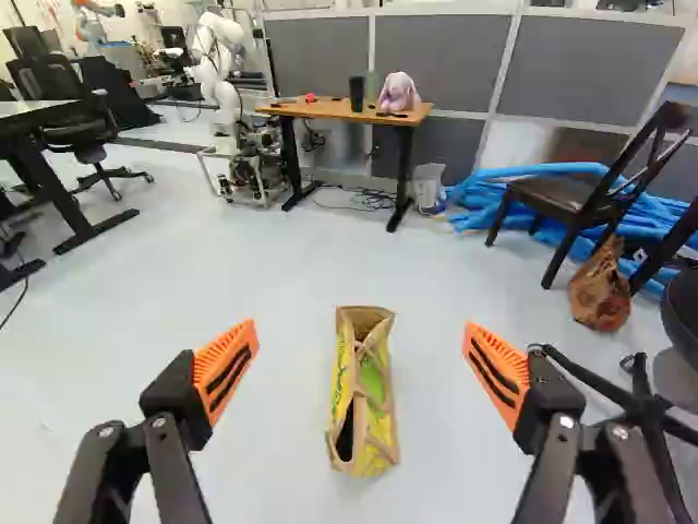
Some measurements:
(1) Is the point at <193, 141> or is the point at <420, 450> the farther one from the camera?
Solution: The point at <193, 141>.
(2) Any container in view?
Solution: Yep.
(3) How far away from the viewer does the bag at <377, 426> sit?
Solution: 0.77 meters.
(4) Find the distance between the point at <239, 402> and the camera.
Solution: 0.96 meters.
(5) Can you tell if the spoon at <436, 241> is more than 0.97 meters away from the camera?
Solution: Not in view.
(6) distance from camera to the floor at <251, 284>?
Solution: 1.41 meters.
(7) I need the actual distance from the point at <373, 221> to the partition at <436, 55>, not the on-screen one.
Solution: 1.06 meters.
